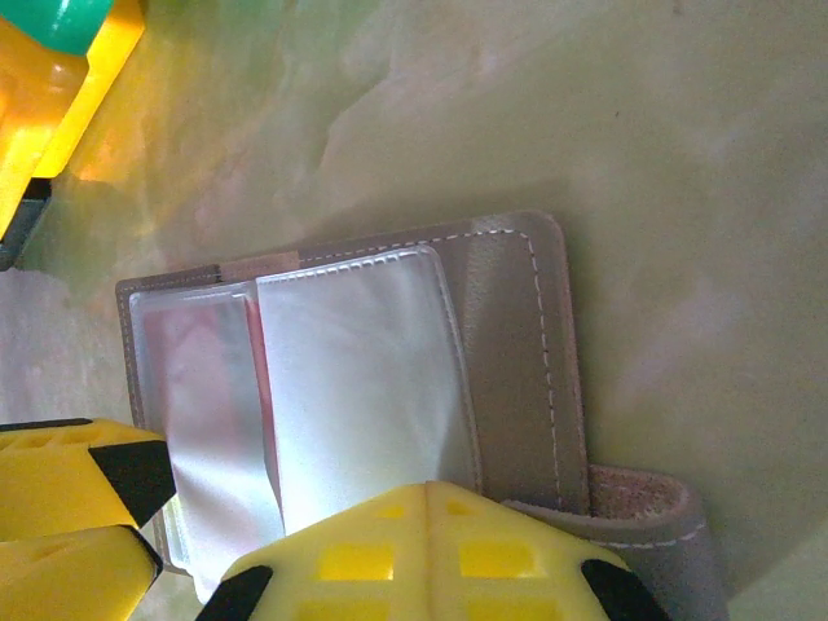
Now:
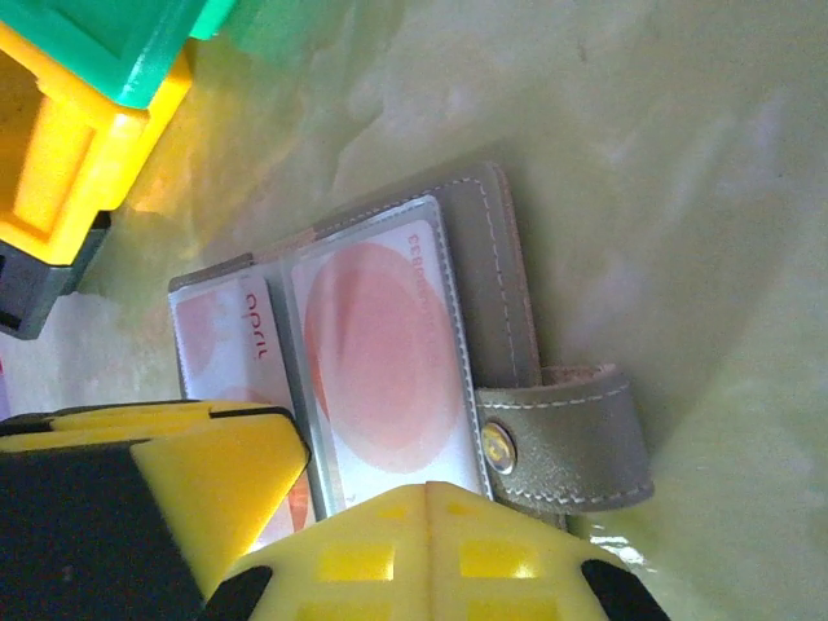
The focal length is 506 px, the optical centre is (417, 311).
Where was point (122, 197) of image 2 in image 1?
[62, 162]
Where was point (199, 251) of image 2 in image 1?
[155, 233]
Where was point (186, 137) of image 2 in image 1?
[139, 96]
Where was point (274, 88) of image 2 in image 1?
[248, 39]
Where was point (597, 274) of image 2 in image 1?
[675, 299]
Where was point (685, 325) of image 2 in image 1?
[799, 373]
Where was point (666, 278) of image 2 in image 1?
[777, 311]
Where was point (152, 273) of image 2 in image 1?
[99, 253]
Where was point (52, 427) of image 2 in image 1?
out of view
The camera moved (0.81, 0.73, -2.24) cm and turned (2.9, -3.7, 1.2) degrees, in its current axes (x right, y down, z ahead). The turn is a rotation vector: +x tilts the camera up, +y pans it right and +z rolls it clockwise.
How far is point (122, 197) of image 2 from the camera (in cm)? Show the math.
Same point in image 1: (62, 162)
Lens distortion: small
Corrected for the turn = (62, 162) rotated by (-2.9, 3.7, -1.2) degrees = (110, 202)
Shift in x = 110 - 122 = -12 px
Pixels from centre = 110 - 417 = -307 px
Depth = (focal length * move right - pixels from centre * move ahead) / shift = (506 * 0.81 - (-307) * (-2.24)) / (-12) = (409.86 - 687.68) / (-12) = -277.82 / (-12) = 23.2 cm
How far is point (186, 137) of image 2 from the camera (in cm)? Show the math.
Same point in image 1: (139, 96)
Lens distortion: small
Corrected for the turn = (139, 96) rotated by (-2.9, 3.7, -1.2) degrees = (181, 137)
Shift in x = 181 - 186 = -5 px, too small to triangulate
Depth by eye ~ 19.3 cm
